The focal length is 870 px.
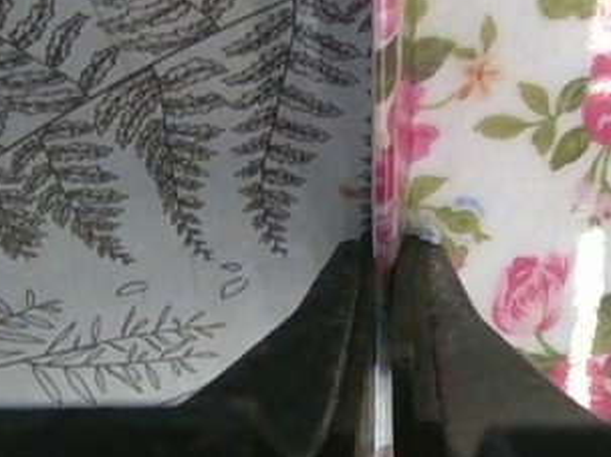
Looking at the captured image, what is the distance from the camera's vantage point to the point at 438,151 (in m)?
0.141

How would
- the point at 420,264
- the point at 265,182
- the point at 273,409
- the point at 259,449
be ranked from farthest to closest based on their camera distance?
the point at 265,182 → the point at 420,264 → the point at 273,409 → the point at 259,449

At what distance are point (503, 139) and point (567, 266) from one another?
34 mm

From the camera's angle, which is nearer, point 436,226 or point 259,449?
point 259,449

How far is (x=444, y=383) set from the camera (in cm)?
8.3

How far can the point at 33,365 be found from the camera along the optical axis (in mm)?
154

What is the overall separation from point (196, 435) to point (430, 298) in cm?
7.7

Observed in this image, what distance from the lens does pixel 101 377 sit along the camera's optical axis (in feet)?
0.521

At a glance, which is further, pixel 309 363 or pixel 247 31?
pixel 247 31

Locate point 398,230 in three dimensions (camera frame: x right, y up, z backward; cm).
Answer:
(1.5, 0.0, -14.2)

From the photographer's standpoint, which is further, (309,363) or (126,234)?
(126,234)

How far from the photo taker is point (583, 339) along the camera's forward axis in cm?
17.4

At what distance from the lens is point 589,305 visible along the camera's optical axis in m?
0.169

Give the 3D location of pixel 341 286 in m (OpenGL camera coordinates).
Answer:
(0.005, -0.008, -0.116)

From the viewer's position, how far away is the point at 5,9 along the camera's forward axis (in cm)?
12.1

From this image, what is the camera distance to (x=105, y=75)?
0.423 feet

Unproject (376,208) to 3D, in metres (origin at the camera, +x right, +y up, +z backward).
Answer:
(0.012, 0.003, -0.142)

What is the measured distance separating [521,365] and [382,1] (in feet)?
0.189

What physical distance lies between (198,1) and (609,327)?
106 mm

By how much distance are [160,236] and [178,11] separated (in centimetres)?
3.9

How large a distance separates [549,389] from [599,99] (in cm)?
7.7

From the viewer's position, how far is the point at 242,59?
0.131 metres

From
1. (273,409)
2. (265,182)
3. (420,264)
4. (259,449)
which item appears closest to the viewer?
(259,449)
